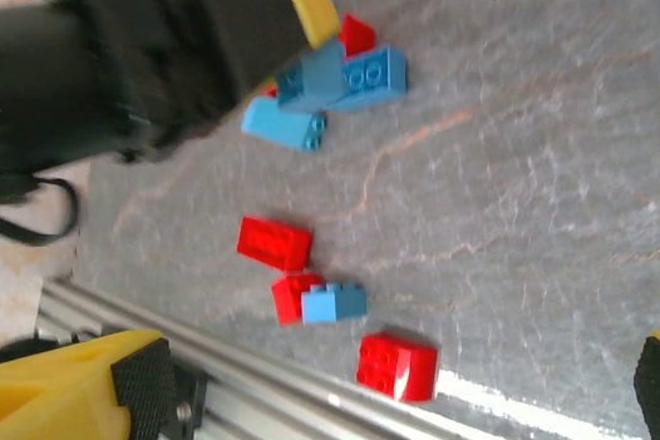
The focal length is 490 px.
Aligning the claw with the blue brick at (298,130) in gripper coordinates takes 81 mm to the left and 68 mm down.
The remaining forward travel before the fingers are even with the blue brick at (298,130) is 286 mm.
